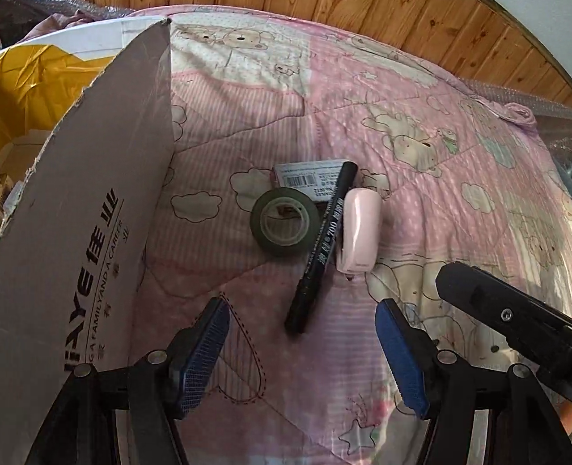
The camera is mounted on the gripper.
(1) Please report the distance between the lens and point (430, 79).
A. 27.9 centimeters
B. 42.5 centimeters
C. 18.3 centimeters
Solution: B
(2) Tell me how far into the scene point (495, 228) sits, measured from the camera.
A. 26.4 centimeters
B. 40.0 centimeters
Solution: A
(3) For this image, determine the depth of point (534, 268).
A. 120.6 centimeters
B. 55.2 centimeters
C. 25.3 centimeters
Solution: C
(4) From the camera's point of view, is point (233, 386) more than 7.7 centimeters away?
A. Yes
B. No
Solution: A
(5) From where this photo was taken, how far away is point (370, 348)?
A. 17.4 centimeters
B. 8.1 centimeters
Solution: A
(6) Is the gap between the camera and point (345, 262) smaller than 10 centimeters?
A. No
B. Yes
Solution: A
